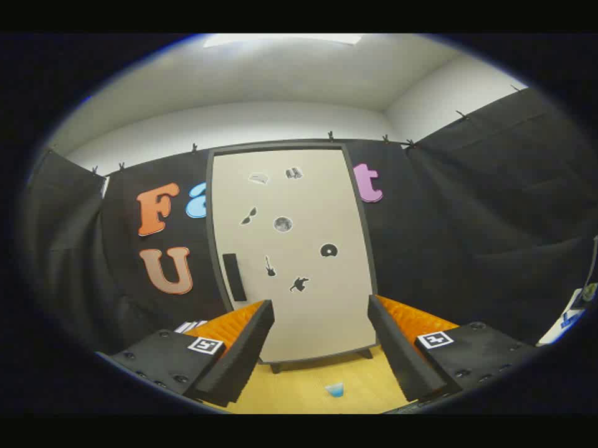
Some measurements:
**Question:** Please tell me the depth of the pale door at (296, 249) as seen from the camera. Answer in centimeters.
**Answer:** approx. 46.6 cm

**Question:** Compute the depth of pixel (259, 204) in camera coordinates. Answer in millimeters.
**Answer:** approx. 470 mm

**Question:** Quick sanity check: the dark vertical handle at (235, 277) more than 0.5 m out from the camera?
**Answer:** no

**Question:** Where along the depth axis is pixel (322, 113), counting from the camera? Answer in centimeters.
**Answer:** approx. 210.2 cm

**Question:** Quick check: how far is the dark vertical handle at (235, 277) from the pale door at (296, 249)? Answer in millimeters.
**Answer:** approx. 157 mm

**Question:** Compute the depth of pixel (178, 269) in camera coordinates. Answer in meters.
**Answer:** approx. 0.834 m

